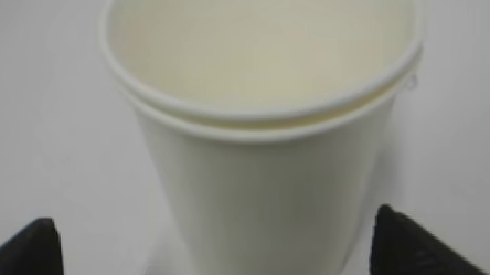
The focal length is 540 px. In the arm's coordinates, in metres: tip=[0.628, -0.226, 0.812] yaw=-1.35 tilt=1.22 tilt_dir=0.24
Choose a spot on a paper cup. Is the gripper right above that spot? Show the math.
Paper cup: pixel (263, 126)
Spot straight below the gripper: (216, 248)
Gap right in the picture ≈ 0.010 m
Gap up in the picture ≈ 0.005 m
Picture right, in the arm's axes = (cos(yaw), sin(yaw)) = (cos(-1.35), sin(-1.35)) = (0.219, -0.976)
Picture up, in the arm's axes = (-sin(yaw), cos(yaw)) = (0.976, 0.219)
Move = gap right · picture right + gap up · picture up = 0.010 · (0.219, -0.976) + 0.005 · (0.976, 0.219) = (0.007, -0.009) m
Target = tip + move = (0.628, -0.226) + (0.007, -0.009) = (0.635, -0.235) m
Distance to move = √(0.007² + (-0.009)²) = 0.011 m
Lined up (within 0.02 m)? 0.011 < 0.02, so yes
